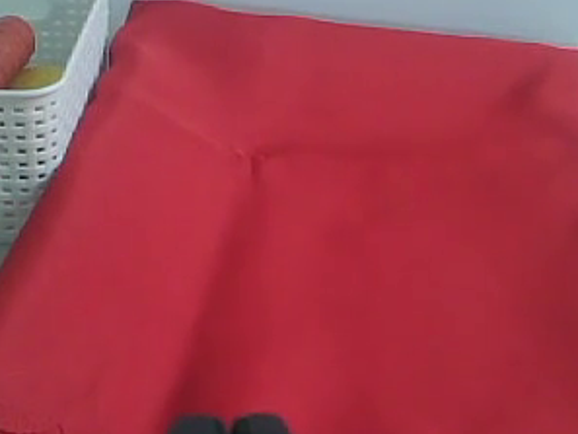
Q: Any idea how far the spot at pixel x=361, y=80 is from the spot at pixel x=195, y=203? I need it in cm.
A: 17.8 cm
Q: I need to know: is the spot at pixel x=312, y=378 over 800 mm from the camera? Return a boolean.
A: false
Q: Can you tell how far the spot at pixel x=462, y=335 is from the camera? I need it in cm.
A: 41.8 cm
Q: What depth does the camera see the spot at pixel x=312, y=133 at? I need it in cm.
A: 57.6 cm
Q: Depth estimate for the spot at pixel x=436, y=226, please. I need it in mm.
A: 497 mm
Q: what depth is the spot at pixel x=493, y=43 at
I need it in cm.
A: 64.5 cm
